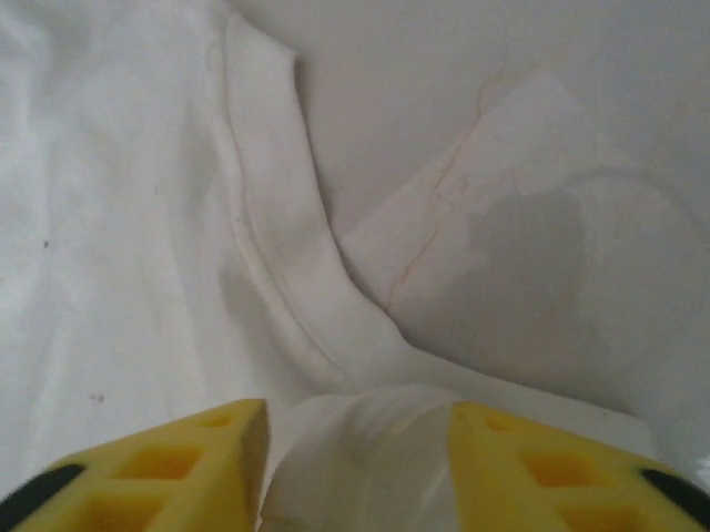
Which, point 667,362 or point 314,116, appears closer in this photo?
point 667,362

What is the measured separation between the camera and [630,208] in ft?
0.340

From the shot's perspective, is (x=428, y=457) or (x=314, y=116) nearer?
(x=428, y=457)

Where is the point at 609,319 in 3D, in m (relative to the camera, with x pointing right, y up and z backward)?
(0.063, -0.013, -0.106)

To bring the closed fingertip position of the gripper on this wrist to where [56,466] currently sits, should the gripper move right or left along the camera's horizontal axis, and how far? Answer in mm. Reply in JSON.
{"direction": "left", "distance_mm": 46}

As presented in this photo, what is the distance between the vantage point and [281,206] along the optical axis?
0.135 metres

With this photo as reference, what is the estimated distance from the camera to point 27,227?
0.577ft

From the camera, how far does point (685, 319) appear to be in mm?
101

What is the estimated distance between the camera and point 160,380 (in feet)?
0.514

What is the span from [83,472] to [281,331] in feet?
0.254

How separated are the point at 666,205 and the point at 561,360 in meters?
0.044

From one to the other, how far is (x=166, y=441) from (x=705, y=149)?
127 millimetres

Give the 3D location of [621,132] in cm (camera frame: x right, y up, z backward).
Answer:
(6.4, 3.2, -10.3)

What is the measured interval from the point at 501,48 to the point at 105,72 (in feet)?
0.448

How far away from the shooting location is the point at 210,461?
66mm

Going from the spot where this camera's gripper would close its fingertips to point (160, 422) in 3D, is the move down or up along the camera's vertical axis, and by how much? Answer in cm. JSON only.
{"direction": "down", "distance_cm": 2.4}

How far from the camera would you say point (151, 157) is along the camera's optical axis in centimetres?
15.2

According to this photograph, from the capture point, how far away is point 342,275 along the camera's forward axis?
0.130m

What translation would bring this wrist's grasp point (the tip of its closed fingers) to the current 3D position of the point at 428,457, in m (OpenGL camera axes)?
(0.017, -0.013, -0.011)

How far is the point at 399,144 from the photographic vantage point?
4.79 inches

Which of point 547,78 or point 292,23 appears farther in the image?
point 292,23

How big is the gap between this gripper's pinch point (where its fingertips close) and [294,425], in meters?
0.035

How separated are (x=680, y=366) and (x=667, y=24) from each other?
0.260ft

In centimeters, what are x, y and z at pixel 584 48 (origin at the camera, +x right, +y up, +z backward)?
(5.6, 5.3, -10.5)

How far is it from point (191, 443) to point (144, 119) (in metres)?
0.123
